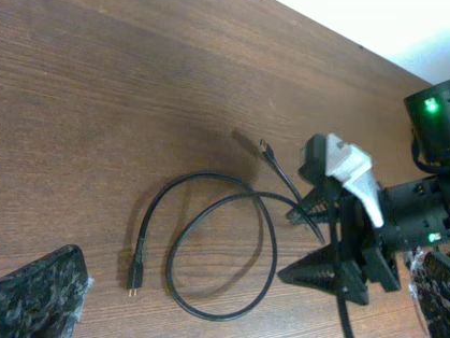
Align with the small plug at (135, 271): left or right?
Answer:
left
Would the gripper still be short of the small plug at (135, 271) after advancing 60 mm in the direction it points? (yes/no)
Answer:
yes
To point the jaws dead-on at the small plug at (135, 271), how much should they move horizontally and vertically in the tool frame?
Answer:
left 110 mm, then down 165 mm
